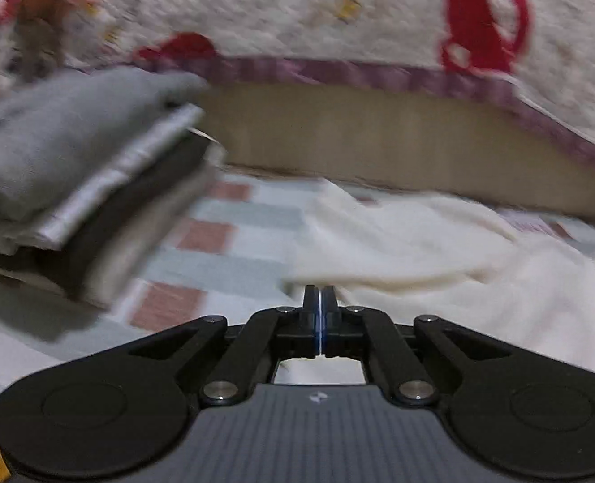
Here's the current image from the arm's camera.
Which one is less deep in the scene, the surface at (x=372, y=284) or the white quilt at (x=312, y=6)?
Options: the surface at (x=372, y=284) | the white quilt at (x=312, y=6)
the surface at (x=372, y=284)

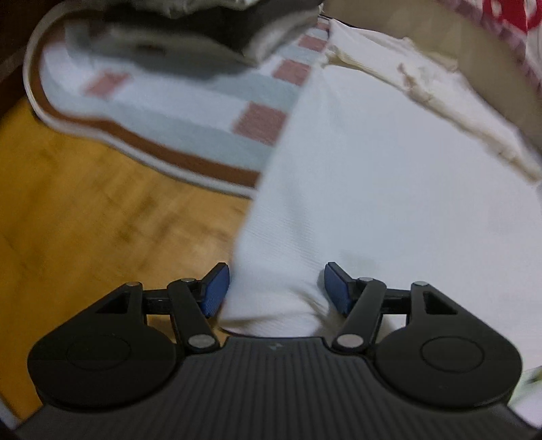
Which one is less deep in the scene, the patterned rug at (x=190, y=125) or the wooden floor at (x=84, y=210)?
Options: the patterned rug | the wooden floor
the wooden floor

